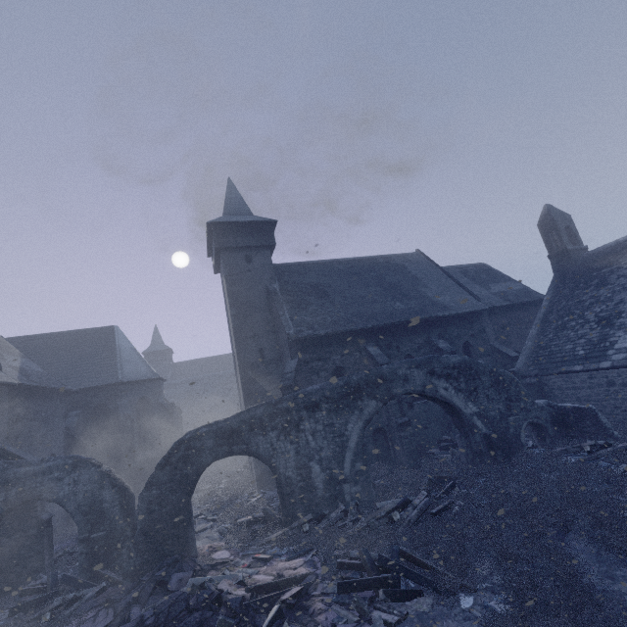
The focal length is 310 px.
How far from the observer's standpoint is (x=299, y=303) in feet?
60.5

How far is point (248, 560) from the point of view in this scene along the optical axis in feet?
30.8

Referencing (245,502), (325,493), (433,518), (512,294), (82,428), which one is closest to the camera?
(433,518)

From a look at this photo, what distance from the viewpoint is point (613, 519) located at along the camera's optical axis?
7.01m

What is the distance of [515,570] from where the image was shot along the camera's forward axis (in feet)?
21.7

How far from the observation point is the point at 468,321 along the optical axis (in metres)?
19.8

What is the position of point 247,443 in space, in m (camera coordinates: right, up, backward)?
(-2.27, -4.45, -10.74)

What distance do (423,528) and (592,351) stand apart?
1251 centimetres

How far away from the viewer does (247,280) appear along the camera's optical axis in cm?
1906

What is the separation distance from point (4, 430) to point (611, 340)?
2565 centimetres

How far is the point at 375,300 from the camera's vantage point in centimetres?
1956

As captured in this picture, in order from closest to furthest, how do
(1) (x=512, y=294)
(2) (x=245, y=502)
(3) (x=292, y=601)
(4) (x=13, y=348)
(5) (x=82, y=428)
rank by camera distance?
(3) (x=292, y=601) < (2) (x=245, y=502) < (4) (x=13, y=348) < (5) (x=82, y=428) < (1) (x=512, y=294)

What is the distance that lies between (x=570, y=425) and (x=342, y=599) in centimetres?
1211

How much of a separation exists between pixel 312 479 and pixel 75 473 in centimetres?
791

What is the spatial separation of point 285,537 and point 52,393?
14753 millimetres

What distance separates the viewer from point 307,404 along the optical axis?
11.5 m

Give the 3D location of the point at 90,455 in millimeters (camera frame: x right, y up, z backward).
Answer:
(-13719, -8714, -19297)

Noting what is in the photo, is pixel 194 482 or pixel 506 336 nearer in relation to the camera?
pixel 194 482

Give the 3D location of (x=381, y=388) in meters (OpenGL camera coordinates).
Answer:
(2.66, -2.93, -12.27)

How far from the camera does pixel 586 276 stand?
1822cm

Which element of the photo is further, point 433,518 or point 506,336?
point 506,336

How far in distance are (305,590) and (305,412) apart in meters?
5.00

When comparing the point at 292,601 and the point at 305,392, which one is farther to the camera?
the point at 305,392
